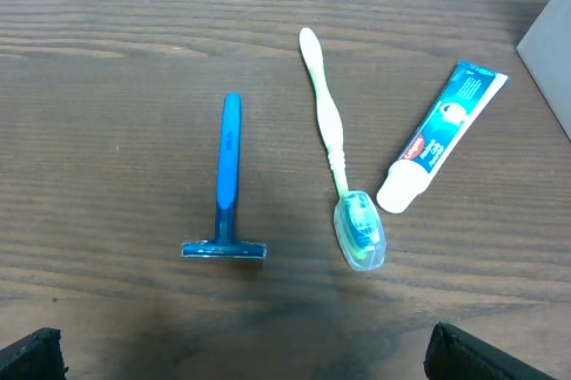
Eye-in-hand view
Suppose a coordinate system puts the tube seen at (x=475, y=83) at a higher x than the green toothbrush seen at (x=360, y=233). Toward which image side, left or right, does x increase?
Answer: Right.
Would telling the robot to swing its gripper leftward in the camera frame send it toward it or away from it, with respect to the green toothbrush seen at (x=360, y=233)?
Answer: Away from it.
